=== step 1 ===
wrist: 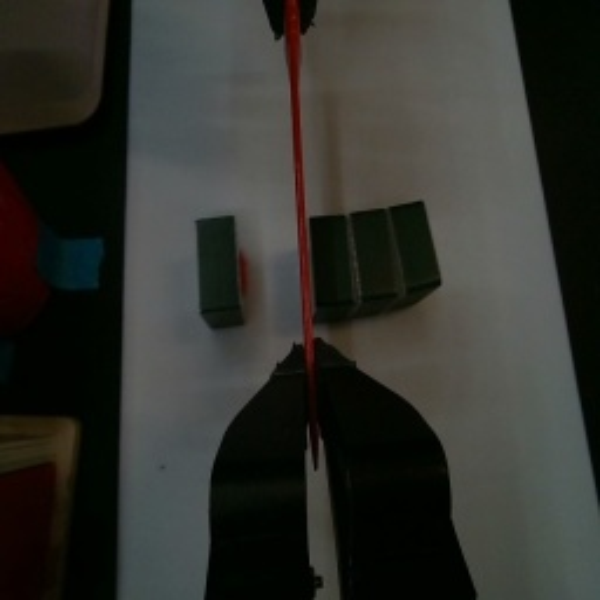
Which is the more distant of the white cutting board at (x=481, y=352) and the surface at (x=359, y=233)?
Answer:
The white cutting board at (x=481, y=352)
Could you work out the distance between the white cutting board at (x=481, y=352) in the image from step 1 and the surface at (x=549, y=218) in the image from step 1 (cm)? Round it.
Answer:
Approximately 8 cm
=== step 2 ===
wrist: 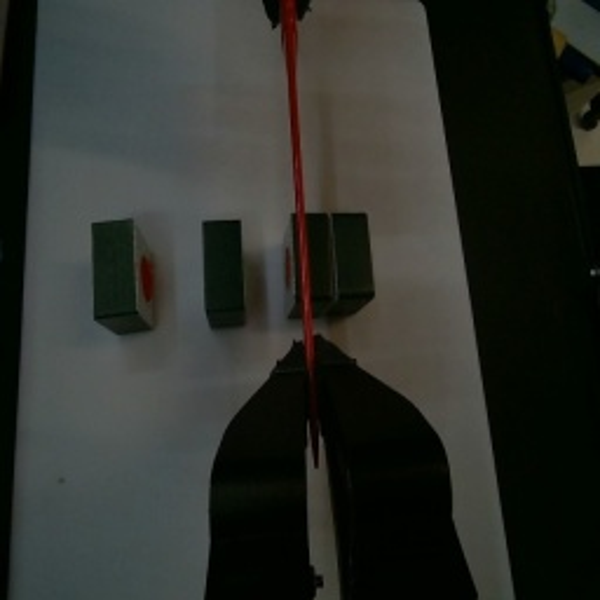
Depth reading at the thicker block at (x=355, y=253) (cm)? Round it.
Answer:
Approximately 17 cm
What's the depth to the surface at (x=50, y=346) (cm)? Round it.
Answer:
Approximately 19 cm
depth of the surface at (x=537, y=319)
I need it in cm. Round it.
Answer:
Approximately 22 cm
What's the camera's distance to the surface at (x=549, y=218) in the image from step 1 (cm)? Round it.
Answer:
Approximately 22 cm
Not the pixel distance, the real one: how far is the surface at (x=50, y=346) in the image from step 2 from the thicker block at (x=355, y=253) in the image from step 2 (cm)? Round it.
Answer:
Approximately 16 cm
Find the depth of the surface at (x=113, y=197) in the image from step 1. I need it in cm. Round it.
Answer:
Approximately 21 cm
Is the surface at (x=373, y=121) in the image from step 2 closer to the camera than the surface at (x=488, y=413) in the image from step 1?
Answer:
No
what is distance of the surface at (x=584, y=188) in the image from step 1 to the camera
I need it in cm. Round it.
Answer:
Approximately 22 cm
